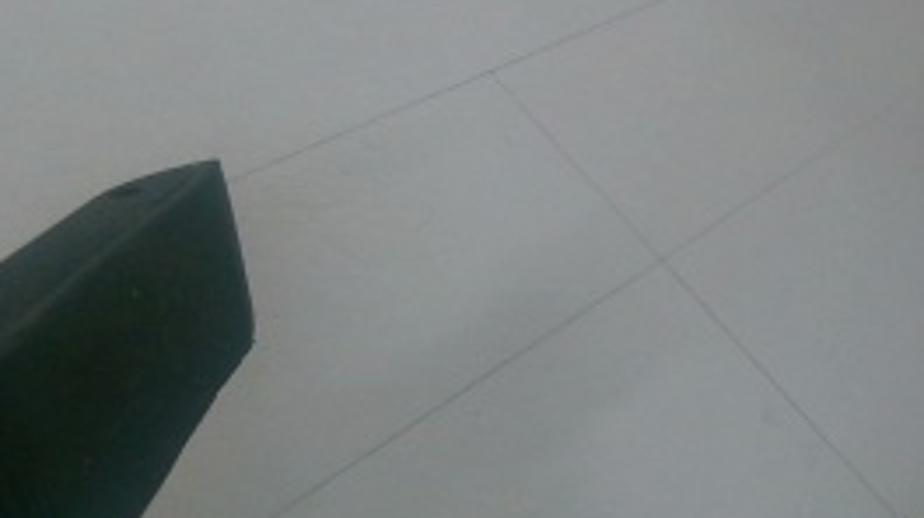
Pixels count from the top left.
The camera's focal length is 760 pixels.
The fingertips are 109 millimeters off the work surface.
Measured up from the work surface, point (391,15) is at 0 millimeters.
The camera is 196 millimeters above the work surface.
